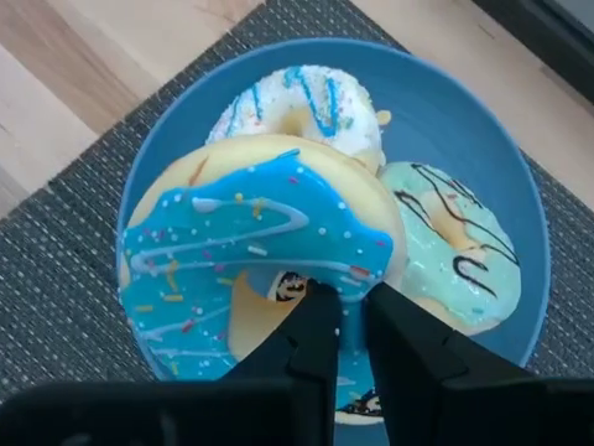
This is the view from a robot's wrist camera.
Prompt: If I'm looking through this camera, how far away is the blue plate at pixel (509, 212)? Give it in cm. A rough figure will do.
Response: Roughly 20 centimetres from the viewpoint.

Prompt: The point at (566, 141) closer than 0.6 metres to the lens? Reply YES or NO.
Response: YES

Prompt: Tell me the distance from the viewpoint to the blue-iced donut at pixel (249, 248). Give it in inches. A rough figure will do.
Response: 4 inches.

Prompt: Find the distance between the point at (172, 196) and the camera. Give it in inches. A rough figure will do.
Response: Roughly 4 inches.

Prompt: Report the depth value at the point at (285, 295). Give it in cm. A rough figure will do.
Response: Estimated at 11 centimetres.

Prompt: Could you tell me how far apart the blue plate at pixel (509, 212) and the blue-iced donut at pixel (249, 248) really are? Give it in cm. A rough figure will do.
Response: 16 centimetres or so.

